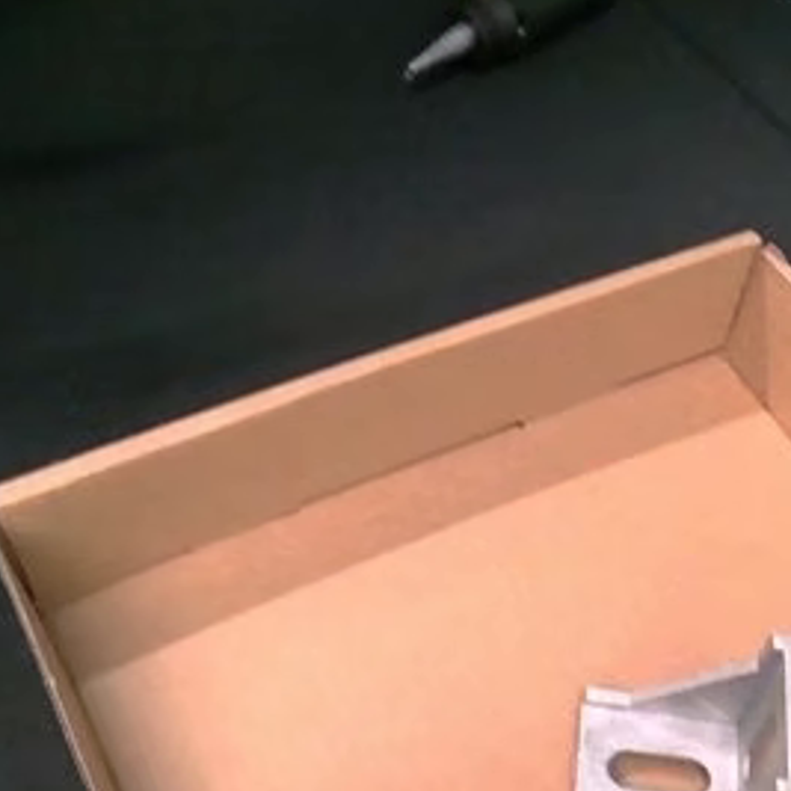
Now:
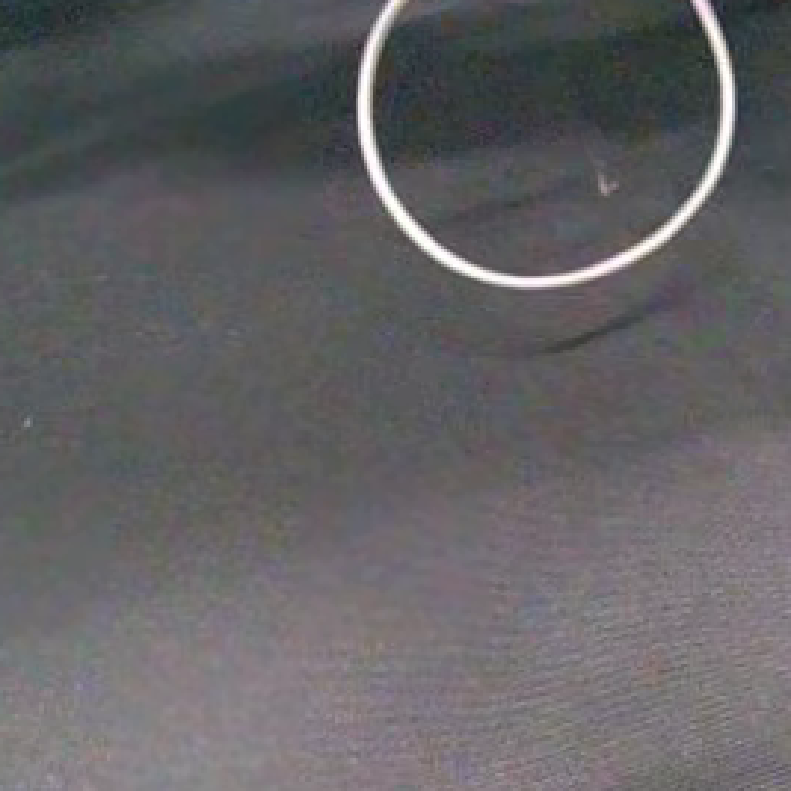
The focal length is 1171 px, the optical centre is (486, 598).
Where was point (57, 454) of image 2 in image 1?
out of view
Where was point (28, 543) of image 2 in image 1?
out of view
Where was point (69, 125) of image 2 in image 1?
out of view
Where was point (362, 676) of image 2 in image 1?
out of view
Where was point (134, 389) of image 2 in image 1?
out of view
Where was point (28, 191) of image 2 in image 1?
out of view
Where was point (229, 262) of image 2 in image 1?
out of view
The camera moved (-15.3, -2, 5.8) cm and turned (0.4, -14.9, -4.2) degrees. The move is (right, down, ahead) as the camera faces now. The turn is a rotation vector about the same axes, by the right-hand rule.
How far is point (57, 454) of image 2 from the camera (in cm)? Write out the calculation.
Match in image 1: out of view, so can't triangulate
Estimated depth ~ 28.5 cm
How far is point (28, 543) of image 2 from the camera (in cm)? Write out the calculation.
Match in image 1: out of view, so can't triangulate
Estimated depth ~ 27.2 cm
